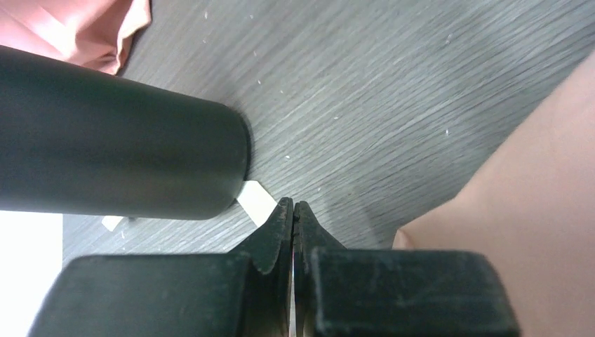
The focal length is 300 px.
Input: Can you tell how much farther the camera is from the spot at (x=546, y=84) than from the spot at (x=264, y=258) in centimetres?
Output: approx. 4.5 cm
Input: From where this photo was taken, how far away is the spot at (x=182, y=210) in centimetres?
Output: approx. 20.9 cm
Input: How far does the spot at (x=163, y=86) sit from the spot at (x=182, y=210) in centimetres?
Output: approx. 19.4 cm
Input: depth check: the spot at (x=71, y=60) vs the spot at (x=488, y=30), which is farther
Output: the spot at (x=71, y=60)
Input: If I'm looking through this camera, how far away is the spot at (x=354, y=120) in centimetres?
Output: approx. 18.0 cm
Input: depth of the spot at (x=163, y=86)
(in centimetres)
Output: approx. 34.1 cm
Input: how far between the spot at (x=71, y=60) and the spot at (x=354, y=120)
(in centimetres)
Output: approx. 41.5 cm
Input: Distance of the spot at (x=264, y=258) relative to the spot at (x=488, y=30) in centimetres?
Output: approx. 14.5 cm
